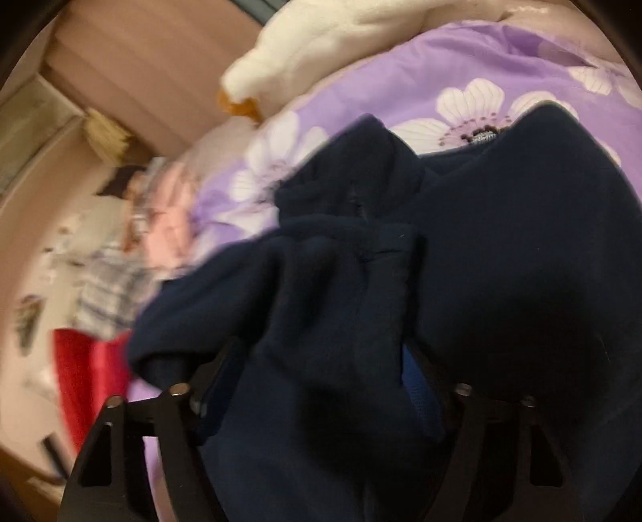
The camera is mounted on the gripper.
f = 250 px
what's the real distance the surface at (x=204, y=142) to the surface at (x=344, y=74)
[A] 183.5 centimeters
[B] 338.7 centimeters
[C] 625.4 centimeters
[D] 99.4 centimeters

[D]

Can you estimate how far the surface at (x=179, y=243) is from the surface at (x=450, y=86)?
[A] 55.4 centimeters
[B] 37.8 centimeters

[A]

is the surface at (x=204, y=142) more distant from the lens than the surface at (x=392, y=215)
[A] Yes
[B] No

[A]

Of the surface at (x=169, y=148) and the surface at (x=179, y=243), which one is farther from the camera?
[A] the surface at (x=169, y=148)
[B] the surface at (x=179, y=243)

[A]

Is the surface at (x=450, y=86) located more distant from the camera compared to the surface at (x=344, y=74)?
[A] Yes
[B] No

[B]

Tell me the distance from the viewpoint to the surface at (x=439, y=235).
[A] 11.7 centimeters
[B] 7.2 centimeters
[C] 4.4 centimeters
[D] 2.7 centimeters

[A]

